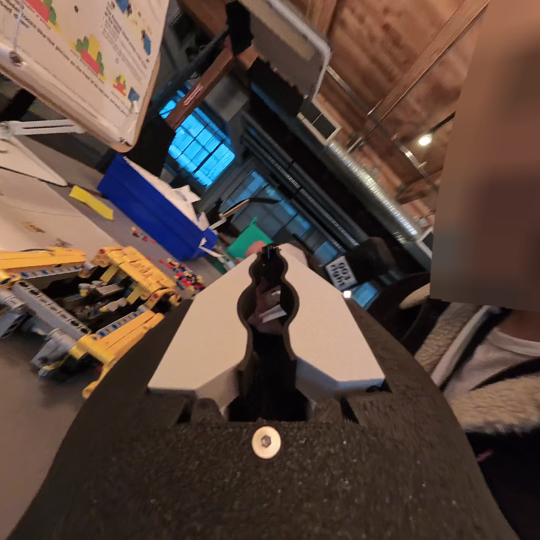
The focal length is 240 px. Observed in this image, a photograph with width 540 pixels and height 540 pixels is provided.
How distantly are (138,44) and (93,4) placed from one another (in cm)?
10.7

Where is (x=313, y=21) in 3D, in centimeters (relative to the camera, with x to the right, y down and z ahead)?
(48.4, -275.4, 275.4)

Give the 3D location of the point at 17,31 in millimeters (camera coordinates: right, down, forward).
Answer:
(-277, -260, 273)

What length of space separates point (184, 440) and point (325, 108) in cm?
502.3

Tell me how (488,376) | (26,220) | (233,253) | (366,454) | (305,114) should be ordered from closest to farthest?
(366,454)
(488,376)
(26,220)
(233,253)
(305,114)

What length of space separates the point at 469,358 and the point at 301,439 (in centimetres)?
31.6

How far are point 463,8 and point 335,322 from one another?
9.833ft

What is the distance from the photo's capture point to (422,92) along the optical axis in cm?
273.8

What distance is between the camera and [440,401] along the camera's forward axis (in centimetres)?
6.0

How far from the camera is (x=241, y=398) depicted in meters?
0.313

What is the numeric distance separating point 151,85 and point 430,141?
12.174 feet

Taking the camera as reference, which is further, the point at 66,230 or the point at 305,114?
the point at 305,114

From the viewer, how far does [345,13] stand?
108.99 inches

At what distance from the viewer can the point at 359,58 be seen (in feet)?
10.072

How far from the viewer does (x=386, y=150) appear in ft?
12.669

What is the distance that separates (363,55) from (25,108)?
3.464 m

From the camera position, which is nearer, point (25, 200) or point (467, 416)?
point (467, 416)

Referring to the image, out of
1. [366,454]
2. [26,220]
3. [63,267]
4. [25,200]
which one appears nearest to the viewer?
[366,454]

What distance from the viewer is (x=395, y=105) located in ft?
10.093

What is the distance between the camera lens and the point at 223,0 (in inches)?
152.01

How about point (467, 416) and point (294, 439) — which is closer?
point (294, 439)

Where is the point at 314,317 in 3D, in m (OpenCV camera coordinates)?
(0.016, 0.018, 0.086)

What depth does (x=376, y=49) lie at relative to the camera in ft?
9.229
